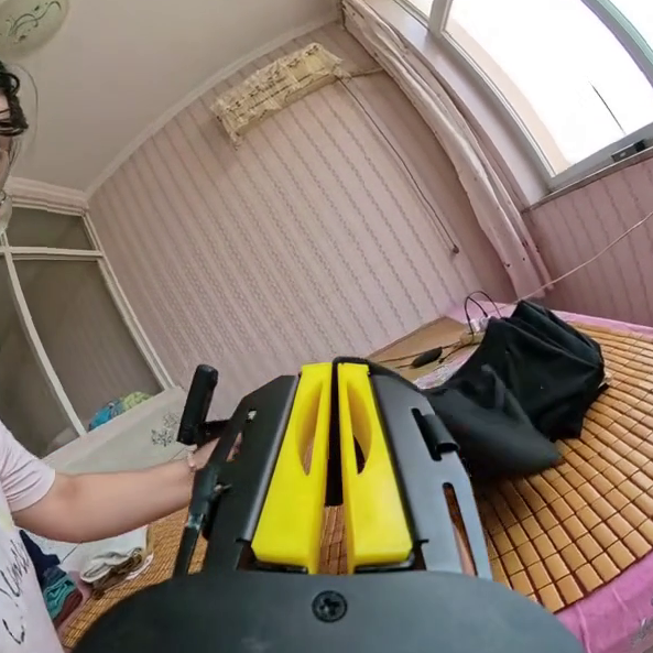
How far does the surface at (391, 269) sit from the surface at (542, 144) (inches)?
Approximately 56.1 inches.

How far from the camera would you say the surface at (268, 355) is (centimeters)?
Approximately 241.5 centimeters.

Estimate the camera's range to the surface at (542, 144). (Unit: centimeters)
Approximately 159.8 centimeters.

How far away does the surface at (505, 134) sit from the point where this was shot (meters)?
Approximately 1.673 meters.

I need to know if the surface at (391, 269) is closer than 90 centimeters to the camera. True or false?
False.

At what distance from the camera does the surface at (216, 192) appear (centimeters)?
Approximately 232.6 centimeters.

